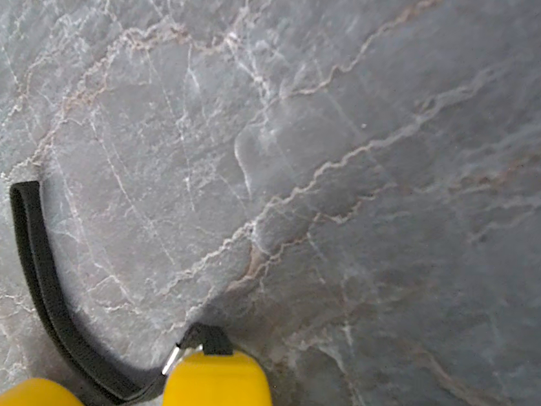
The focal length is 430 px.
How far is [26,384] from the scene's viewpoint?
0.482 ft

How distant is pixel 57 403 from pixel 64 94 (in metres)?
0.10

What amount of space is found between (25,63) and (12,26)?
1.3cm

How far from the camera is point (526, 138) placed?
0.09 meters

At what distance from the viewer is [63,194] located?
144 millimetres

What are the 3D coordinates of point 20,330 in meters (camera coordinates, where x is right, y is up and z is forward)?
(-0.103, -0.048, 0.167)

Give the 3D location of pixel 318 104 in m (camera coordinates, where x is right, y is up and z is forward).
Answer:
(0.010, 0.021, 0.101)

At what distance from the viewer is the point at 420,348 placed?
3.89 inches

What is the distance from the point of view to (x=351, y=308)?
0.10m

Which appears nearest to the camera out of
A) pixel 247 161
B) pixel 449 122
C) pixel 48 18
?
pixel 449 122

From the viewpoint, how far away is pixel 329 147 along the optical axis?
0.333 feet

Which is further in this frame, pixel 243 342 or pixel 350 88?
pixel 243 342

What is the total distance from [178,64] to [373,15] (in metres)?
0.05

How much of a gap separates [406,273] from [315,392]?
3.8 centimetres

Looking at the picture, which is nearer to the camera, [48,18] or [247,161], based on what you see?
[247,161]

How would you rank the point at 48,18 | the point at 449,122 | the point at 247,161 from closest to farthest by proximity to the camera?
the point at 449,122 → the point at 247,161 → the point at 48,18

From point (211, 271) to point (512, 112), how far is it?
7.8 cm

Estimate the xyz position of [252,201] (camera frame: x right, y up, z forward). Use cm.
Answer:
(-0.5, 0.0, 11.2)

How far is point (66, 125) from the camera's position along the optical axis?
13.8 cm

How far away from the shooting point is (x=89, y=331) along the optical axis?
0.15 metres

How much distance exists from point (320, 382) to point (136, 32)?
0.331 ft

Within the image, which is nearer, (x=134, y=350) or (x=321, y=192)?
(x=321, y=192)

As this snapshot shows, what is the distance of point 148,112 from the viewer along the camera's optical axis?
12.3 centimetres
